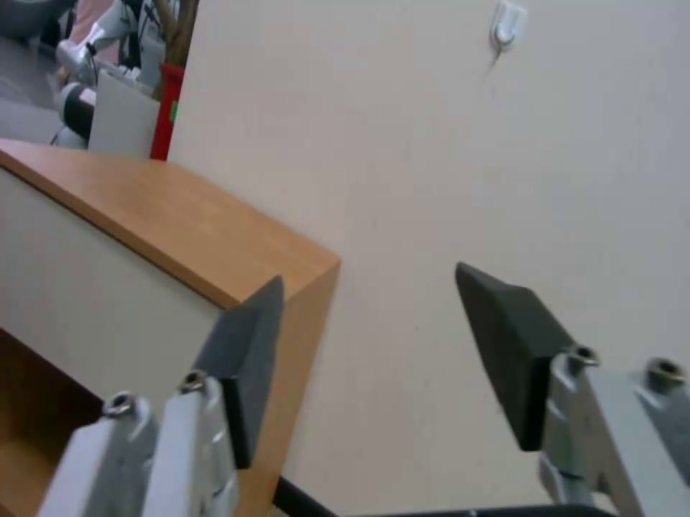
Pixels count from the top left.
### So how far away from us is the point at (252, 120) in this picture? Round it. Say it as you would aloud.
Seventy centimetres

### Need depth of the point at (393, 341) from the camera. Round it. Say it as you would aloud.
Sixty-eight centimetres

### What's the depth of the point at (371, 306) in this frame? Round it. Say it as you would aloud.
Sixty-eight centimetres

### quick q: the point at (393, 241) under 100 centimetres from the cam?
Yep

